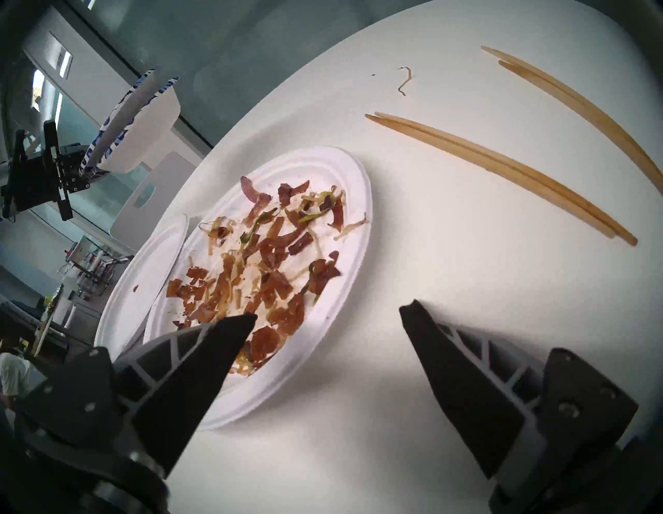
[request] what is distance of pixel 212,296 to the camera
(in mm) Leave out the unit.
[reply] 223
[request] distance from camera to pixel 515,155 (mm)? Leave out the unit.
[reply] 137
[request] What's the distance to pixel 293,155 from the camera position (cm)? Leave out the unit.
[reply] 25.4
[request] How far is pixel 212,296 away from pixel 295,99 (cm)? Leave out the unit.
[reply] 42.3
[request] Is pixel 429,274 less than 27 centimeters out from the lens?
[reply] Yes
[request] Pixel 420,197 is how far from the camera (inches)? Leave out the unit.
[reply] 6.3
